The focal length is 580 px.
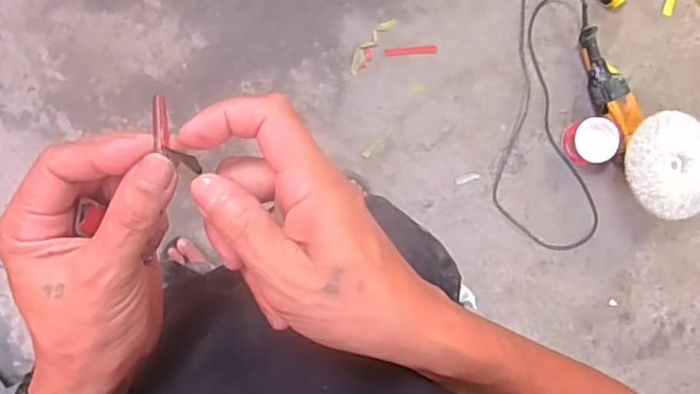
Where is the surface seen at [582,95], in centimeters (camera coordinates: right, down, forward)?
(56.4, -24.5, 140.2)

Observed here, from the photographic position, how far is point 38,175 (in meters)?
0.26

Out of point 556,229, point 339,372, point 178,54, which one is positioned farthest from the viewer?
point 556,229

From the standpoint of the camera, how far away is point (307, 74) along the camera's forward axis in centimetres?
133.7

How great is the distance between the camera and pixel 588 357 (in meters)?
1.45

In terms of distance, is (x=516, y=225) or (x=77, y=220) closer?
(x=77, y=220)

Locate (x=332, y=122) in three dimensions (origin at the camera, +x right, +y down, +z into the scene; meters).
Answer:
(-0.041, -0.175, 1.362)

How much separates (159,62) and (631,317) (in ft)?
4.27

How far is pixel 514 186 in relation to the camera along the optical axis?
1410 millimetres

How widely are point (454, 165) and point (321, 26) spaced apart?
0.45 meters

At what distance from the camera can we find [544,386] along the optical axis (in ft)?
1.02

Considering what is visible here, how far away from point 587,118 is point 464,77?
31.1cm

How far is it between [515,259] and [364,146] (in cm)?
46.8

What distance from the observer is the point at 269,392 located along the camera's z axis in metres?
0.29

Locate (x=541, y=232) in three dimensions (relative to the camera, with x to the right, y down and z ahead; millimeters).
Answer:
(474, 87, 1431)

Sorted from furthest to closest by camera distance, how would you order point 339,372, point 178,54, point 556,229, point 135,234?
point 556,229 > point 178,54 > point 339,372 > point 135,234

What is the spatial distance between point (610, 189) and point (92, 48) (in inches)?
49.52

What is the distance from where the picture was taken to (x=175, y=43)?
1.29m

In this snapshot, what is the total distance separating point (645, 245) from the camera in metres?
1.47

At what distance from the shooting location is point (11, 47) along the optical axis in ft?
4.09

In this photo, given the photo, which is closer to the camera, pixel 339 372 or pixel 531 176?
pixel 339 372

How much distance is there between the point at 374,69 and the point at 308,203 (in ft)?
3.79

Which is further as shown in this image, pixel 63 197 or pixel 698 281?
pixel 698 281
